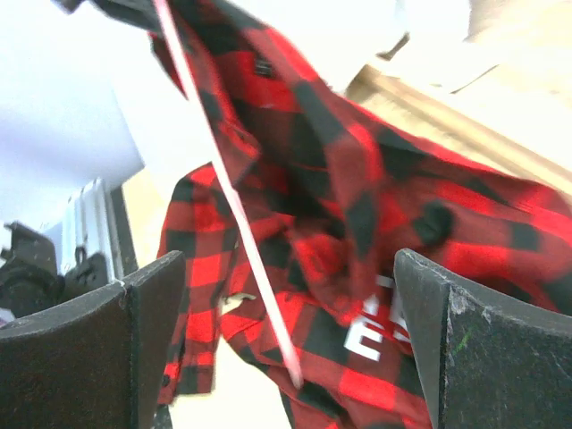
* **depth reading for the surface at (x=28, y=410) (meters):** 0.065
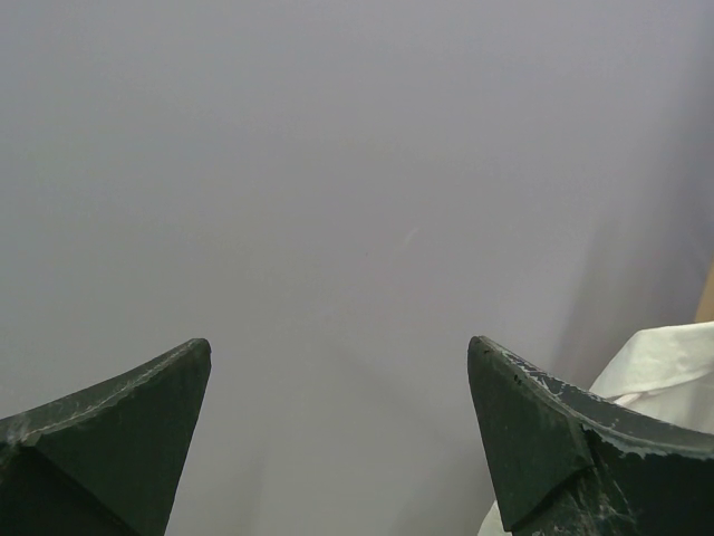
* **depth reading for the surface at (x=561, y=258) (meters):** 0.352
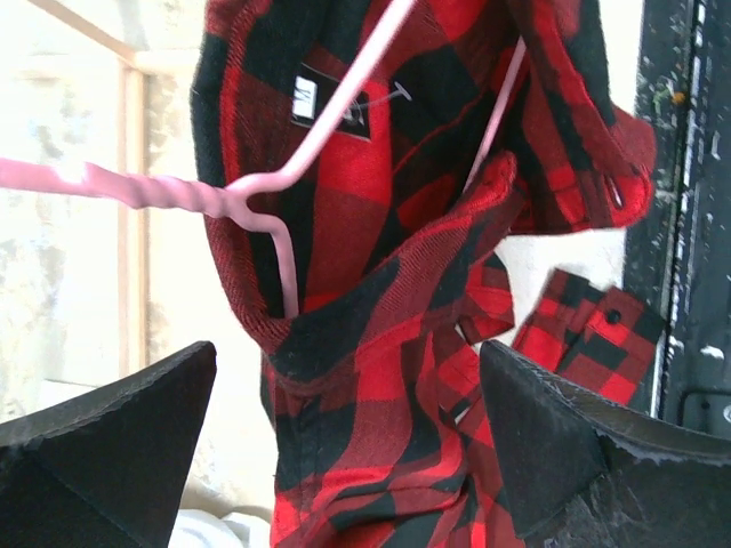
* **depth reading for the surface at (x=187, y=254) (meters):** 0.423
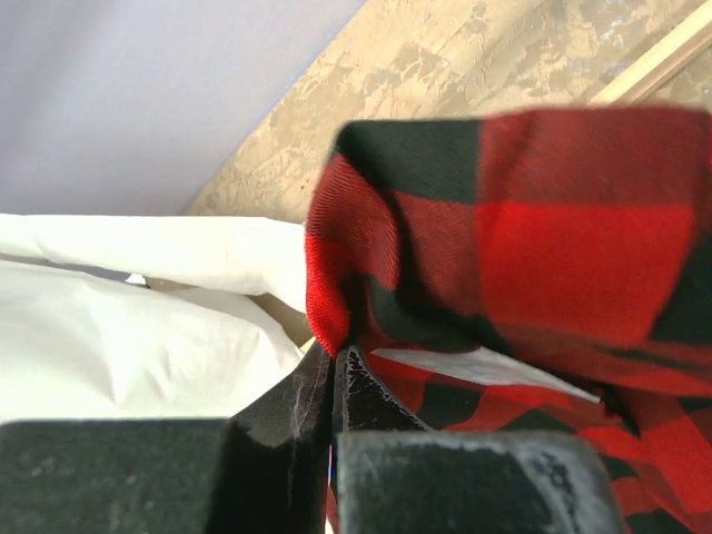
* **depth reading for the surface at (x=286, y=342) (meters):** 0.393
